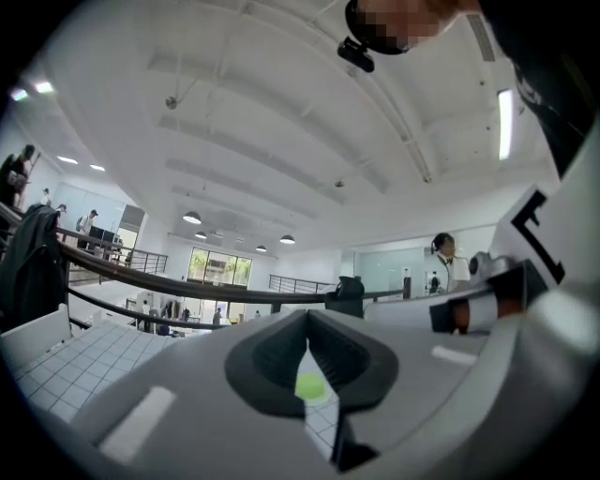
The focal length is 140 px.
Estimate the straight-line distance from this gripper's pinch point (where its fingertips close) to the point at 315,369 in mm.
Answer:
625

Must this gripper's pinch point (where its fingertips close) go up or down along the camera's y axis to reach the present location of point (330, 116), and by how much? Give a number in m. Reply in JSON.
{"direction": "up", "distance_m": 2.142}

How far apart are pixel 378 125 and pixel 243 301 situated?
3.084 m

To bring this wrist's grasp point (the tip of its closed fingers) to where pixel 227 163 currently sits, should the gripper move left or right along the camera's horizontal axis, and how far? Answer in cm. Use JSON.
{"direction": "left", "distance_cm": 188.5}

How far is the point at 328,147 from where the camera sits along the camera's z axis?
2371 millimetres

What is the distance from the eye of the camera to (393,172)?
2.876 metres

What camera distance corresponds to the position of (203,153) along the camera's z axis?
270.5 cm

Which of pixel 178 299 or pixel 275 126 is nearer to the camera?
pixel 275 126

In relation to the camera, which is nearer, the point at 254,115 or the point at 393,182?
the point at 254,115

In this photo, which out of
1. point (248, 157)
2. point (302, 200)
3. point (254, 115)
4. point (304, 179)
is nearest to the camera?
point (254, 115)

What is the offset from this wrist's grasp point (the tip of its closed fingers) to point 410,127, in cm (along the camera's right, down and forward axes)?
(172.0, -186.7, 144.6)

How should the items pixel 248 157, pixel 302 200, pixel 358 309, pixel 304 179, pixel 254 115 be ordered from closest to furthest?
pixel 358 309 → pixel 254 115 → pixel 248 157 → pixel 304 179 → pixel 302 200

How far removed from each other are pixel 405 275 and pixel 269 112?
13.951 feet

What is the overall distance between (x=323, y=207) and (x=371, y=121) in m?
3.115

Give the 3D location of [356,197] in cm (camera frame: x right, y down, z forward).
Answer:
(168.9, -132.8, 409.2)

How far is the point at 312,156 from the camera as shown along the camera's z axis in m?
2.858

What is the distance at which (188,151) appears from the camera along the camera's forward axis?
2576 millimetres

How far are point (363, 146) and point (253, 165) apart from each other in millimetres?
2554

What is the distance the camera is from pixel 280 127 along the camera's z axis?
2197 mm

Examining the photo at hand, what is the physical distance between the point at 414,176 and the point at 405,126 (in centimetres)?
166.2

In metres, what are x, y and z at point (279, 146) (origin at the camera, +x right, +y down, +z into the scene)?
(-0.464, -1.993, 2.667)

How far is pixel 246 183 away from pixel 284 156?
1547 millimetres

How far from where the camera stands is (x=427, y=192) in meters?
2.888

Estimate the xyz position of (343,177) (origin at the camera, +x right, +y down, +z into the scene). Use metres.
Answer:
(1.071, -1.612, 3.375)

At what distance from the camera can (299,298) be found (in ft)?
3.212

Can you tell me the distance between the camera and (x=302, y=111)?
6.111ft

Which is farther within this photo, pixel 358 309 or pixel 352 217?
pixel 352 217
